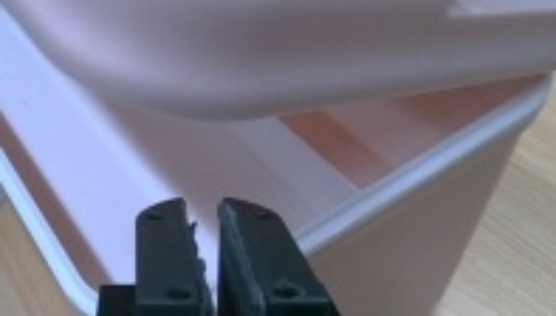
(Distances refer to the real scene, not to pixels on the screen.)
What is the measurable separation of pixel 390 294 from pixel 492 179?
52 millimetres

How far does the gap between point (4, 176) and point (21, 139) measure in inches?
2.03

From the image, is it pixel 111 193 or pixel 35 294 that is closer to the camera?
pixel 111 193

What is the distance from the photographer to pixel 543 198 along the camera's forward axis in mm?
334

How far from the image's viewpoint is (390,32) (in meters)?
0.130

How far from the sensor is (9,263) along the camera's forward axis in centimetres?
30.1

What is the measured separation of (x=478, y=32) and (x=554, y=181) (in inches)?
8.50

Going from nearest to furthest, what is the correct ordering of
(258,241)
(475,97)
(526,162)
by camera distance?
(258,241)
(475,97)
(526,162)

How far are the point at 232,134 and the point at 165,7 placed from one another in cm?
11.5

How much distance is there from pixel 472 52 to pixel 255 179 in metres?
0.080

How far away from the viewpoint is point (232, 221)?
0.326 ft

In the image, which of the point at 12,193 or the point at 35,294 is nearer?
the point at 12,193

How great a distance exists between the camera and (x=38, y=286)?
0.293 metres

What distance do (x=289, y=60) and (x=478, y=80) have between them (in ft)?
0.207

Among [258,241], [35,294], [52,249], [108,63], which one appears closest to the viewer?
[258,241]

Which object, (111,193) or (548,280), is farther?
(548,280)

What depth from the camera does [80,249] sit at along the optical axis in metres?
0.183

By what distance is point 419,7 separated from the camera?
13.2cm

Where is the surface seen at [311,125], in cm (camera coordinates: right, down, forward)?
(1.1, -1.1, 22.3)

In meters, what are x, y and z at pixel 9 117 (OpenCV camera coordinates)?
(-0.103, -0.017, 0.225)

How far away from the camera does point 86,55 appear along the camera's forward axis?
114mm

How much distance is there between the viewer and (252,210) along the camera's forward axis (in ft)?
0.345

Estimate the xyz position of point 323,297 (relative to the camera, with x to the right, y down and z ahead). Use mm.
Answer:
(5, 17, 77)
